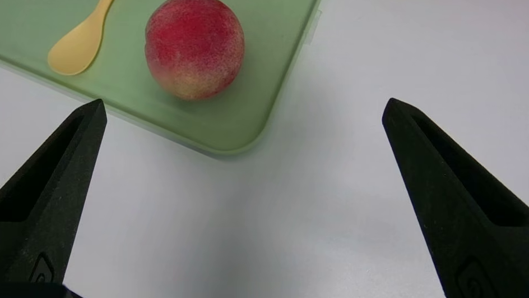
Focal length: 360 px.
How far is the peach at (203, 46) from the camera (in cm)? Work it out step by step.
Physical size ≈ 6.8 cm
Opposite edges: (145, 46), (244, 46)
Apparent size = 244 - 145 = 99 px
Distance from the camera = focal length * physical size / apparent size = 360 * 6.8 / 99 = 24.7 cm
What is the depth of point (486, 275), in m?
0.07
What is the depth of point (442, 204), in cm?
8.3
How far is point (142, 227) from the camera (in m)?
0.28
